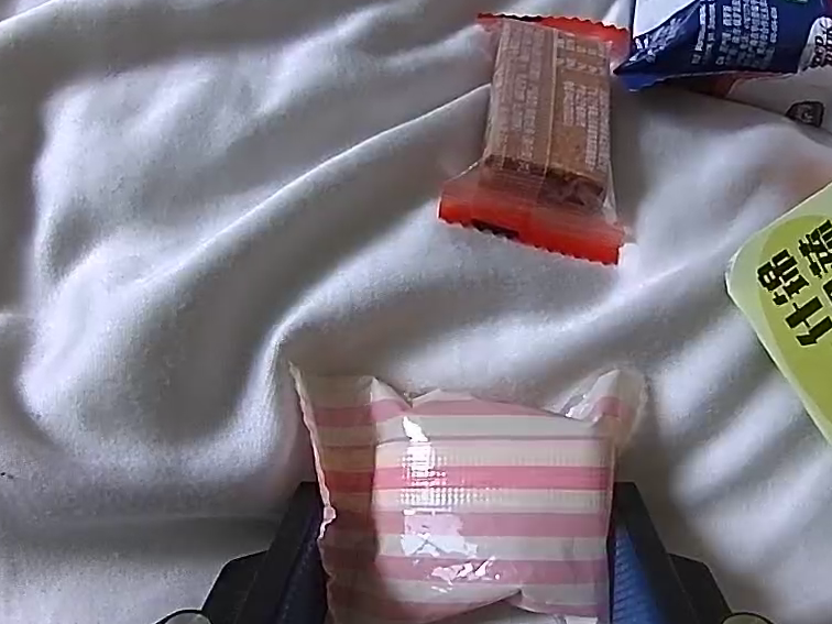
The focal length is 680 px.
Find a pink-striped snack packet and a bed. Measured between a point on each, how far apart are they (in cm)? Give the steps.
Pink-striped snack packet: at (472, 507), depth ≈ 9.9 cm
Bed: at (19, 137), depth ≈ 11.1 cm
Gap in the image plane ≈ 11.1 cm
Depth gap = 11.1 − 9.9 = 1.2 cm
Total distance = √(gap in the image plane² + depth gap²) = √(11.1² + 1.2²) = 11.2 cm
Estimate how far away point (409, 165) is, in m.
0.123
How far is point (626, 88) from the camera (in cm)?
14.1
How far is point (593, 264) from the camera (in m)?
0.123
